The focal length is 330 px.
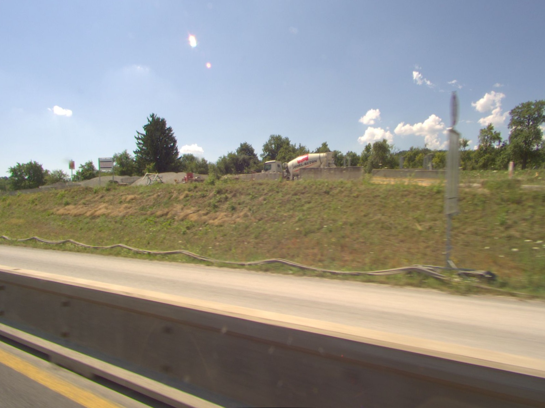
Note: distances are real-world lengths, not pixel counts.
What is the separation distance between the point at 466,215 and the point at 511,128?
67.6 m

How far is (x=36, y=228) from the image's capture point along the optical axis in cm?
2090

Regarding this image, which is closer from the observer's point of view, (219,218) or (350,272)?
(350,272)

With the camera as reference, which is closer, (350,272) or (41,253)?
(350,272)

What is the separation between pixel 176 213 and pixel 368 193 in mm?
10686

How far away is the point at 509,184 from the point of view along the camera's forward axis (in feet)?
42.9

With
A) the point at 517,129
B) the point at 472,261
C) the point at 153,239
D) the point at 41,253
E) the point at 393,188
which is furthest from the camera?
the point at 517,129

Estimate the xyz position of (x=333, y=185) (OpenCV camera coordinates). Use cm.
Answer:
(321, -91, 1746)

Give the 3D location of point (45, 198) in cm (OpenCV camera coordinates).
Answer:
(-2050, -49, 3033)

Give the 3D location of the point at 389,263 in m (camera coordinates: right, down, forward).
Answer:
(3.61, 1.77, 10.27)

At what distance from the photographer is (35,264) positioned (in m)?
9.90

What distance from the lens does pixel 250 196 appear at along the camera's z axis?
1897 cm

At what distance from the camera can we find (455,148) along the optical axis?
331 inches

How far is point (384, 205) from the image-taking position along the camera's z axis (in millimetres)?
14530

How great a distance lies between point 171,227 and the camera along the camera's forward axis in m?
17.6

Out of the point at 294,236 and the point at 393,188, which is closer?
the point at 294,236

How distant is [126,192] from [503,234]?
2393cm

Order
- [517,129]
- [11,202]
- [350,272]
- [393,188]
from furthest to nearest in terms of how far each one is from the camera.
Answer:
[517,129] > [11,202] > [393,188] > [350,272]

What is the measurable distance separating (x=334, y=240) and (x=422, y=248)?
3.03 meters

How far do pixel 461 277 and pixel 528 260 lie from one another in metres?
2.76

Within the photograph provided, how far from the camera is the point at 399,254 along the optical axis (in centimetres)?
1091

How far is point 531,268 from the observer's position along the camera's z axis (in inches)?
350

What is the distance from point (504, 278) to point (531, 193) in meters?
5.95
